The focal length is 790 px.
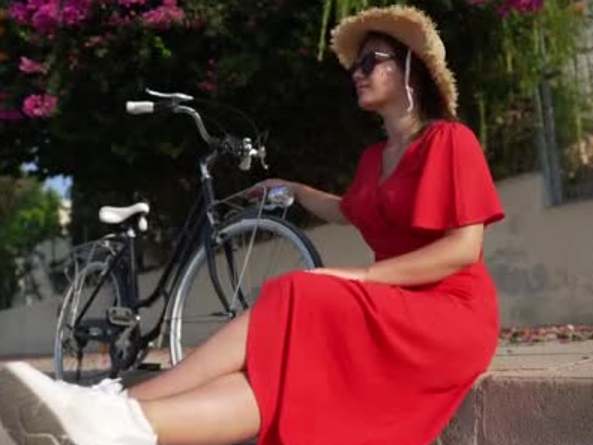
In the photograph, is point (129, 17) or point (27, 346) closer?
point (129, 17)

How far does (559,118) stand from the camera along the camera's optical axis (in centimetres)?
610

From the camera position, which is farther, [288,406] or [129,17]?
[129,17]

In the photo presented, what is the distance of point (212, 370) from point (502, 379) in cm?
99

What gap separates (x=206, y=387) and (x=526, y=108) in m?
4.84

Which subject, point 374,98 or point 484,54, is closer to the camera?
point 374,98

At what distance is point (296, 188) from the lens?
348 cm

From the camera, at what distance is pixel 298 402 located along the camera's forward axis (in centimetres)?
240

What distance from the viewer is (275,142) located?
7.19 metres

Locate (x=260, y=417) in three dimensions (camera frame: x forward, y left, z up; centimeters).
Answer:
(239, 11, -59)

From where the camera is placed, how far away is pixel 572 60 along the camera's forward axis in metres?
5.87

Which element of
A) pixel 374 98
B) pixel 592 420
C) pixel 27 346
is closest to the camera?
pixel 592 420

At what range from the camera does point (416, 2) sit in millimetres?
5577

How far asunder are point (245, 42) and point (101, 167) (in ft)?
8.69

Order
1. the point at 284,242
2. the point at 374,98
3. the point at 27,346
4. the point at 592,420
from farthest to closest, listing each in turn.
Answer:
1. the point at 27,346
2. the point at 284,242
3. the point at 374,98
4. the point at 592,420

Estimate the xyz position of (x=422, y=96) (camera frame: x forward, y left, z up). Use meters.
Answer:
(3.04, -0.49, 0.49)

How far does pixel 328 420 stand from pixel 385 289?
1.46 feet

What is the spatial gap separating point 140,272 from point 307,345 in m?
2.97

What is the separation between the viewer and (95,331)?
176 inches

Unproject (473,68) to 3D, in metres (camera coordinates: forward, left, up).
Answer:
(6.06, -1.37, 1.19)

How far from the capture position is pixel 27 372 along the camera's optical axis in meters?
2.22

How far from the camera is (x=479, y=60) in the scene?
5.99m

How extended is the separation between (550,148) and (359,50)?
3369mm
